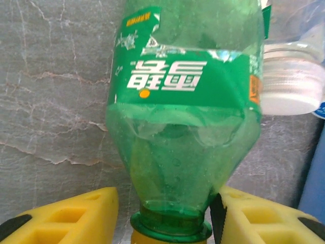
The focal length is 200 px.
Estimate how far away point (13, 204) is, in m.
0.090
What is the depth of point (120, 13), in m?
0.113
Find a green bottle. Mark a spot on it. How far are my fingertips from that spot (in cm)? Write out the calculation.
Where the fingertips would meet: at (162, 196), depth ≈ 9.4 cm
Green bottle: at (183, 102), depth ≈ 6.5 cm
Forward = object depth − fingertip depth = 6.5 − 9.4 = -2.9 cm
Right of the fingertips ≈ 0.6 cm
Down from the fingertips ≈ -4.1 cm
Distance = √(forward² + right² + down²) = √((-2.9)² + 0.6² + (-4.1)²) = 5.1 cm
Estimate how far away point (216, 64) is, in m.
0.066
